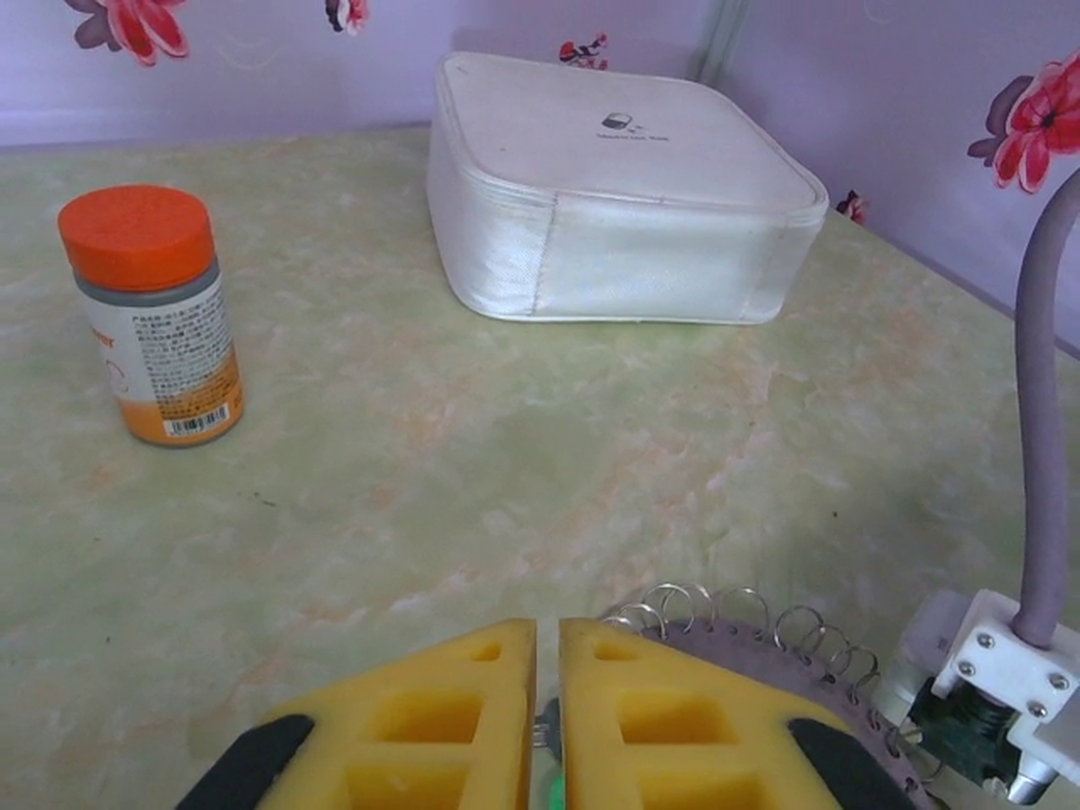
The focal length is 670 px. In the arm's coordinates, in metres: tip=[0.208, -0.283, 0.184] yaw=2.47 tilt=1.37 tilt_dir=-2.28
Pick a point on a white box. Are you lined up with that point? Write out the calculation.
White box: at (594, 194)
Where the gripper would land if lowered straight down: below the picture
Gap right in the picture ≈ 0.037 m
Gap up in the picture ≈ 0.318 m
Picture right, in the arm's axes = (cos(yaw), sin(yaw)) = (cos(2.47), sin(2.47)) = (-0.783, 0.622)
Picture up, in the arm's axes = (-sin(yaw), cos(yaw)) = (-0.622, -0.783)
Move = gap right * picture right + gap up * picture up = 0.037 * (-0.783, 0.622) + 0.318 * (-0.622, -0.783) = (-0.227, -0.226) m
Goal = tip + move = (0.208, -0.283) + (-0.227, -0.226) = (-0.019, -0.509) m
Distance to move = sqrt((-0.227)^2 + (-0.226)^2) = 0.320 m
Lined up (within 0.02 m)? 0.320 >= 0.02, so no
